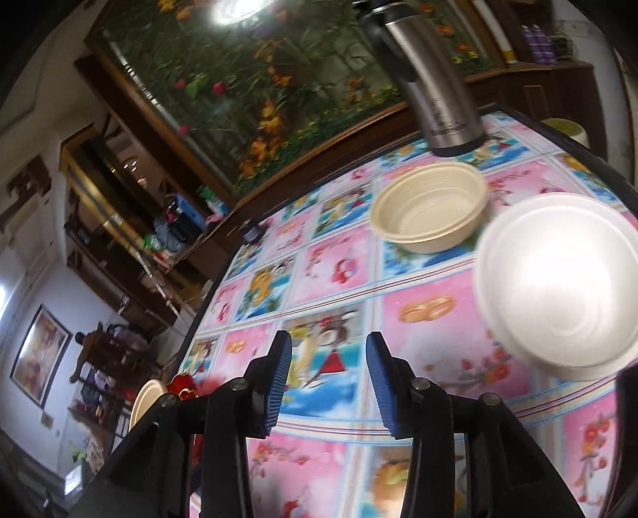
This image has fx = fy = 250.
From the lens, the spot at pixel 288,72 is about 35.9in away.
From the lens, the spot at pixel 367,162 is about 21.3in away.
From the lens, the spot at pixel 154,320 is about 128.2in away.
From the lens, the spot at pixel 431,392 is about 2.8in away.
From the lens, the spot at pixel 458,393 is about 5.7in away.
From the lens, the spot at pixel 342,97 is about 39.7in away.
